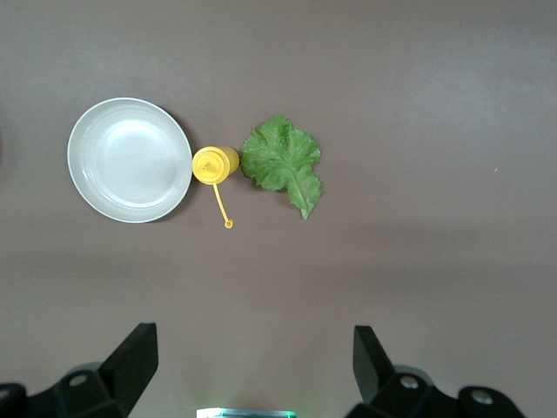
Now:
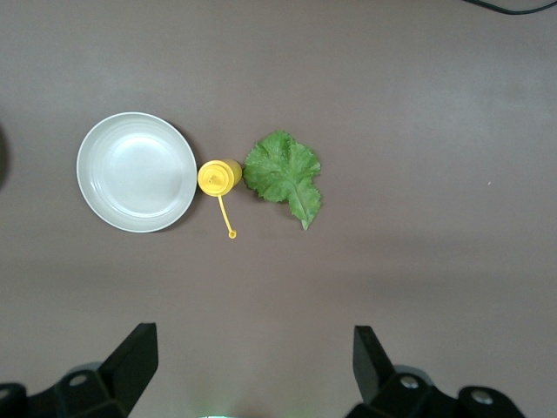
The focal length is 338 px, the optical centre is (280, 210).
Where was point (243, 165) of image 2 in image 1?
[240, 153]
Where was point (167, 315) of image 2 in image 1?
[165, 308]
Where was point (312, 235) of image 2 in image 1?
[312, 224]
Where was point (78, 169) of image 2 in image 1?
[69, 157]
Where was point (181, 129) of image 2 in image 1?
[175, 115]
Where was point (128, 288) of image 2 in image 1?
[124, 280]
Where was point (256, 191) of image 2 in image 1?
[254, 179]
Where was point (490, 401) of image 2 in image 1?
on the gripper
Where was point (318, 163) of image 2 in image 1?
[318, 149]
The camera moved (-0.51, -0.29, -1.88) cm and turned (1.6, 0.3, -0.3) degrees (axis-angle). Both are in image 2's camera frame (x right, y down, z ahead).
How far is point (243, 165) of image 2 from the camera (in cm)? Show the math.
In image 1: (240, 153)
Lens distortion: small
With the camera's turn undone = (240, 153) rotated by (-1.6, -0.3, 0.3) degrees = (239, 162)
Disparity in x = 239 - 243 = -4 px, too small to triangulate
Depth ≈ 58.0 cm
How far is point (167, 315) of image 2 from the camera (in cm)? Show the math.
In image 1: (165, 308)
Lens distortion: small
With the camera's turn undone = (165, 308) rotated by (-1.6, -0.3, 0.3) degrees = (161, 318)
Disparity in x = 161 - 167 = -6 px, too small to triangulate
Depth ≈ 62.8 cm
